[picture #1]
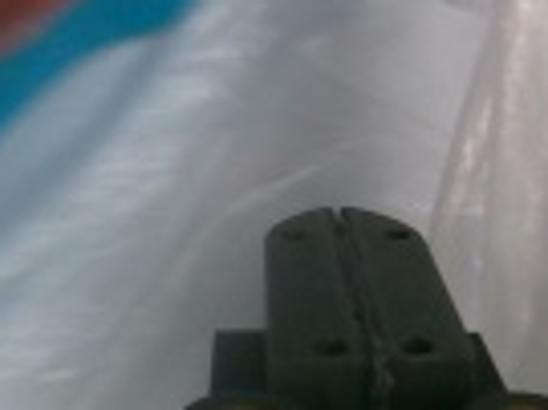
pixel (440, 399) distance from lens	7.9 cm.
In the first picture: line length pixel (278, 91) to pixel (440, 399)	6.0 cm.
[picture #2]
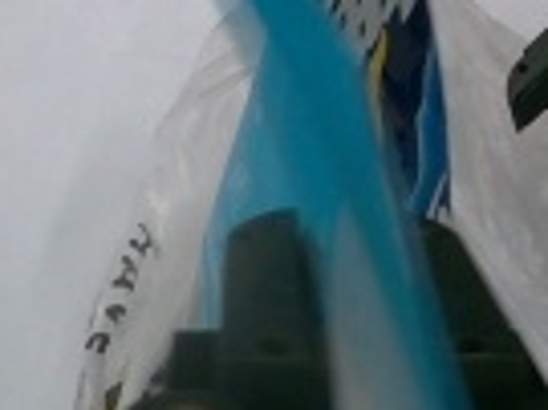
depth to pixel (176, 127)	35.2 cm.
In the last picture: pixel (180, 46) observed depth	39.2 cm.
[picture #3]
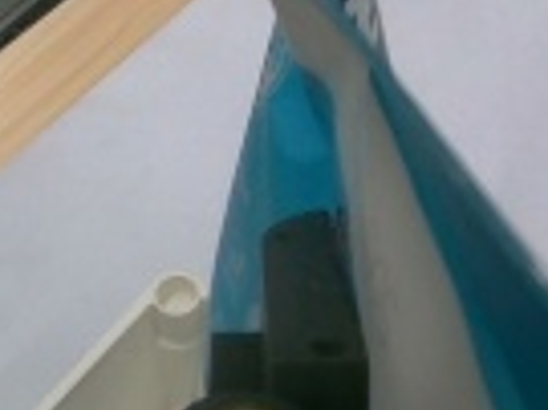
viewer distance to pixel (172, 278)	33.1 cm.
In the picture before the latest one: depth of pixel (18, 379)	30.2 cm.
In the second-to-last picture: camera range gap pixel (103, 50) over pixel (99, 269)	5.9 cm.
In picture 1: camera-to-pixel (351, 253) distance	10.1 cm.
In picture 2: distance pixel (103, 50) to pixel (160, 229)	11.2 cm.
